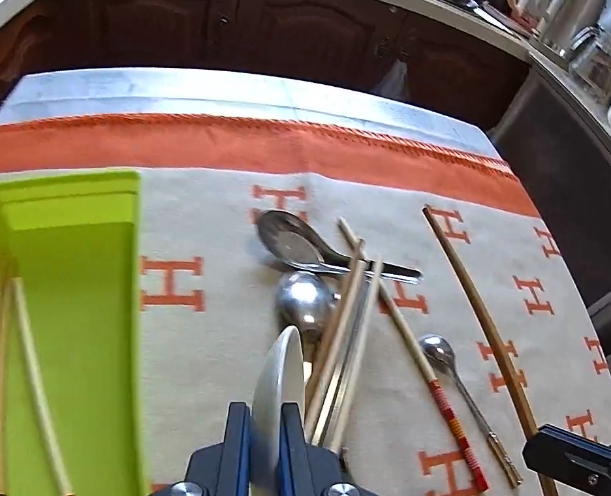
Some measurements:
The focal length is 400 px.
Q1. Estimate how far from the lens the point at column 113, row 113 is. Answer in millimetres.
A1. about 369 millimetres

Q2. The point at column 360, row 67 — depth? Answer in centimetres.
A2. about 89.0 centimetres

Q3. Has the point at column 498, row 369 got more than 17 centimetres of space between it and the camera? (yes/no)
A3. yes

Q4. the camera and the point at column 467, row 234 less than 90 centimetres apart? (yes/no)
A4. yes

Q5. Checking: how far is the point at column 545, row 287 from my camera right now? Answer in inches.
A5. about 15.1 inches

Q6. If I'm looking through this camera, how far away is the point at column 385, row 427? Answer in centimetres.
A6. about 23.6 centimetres

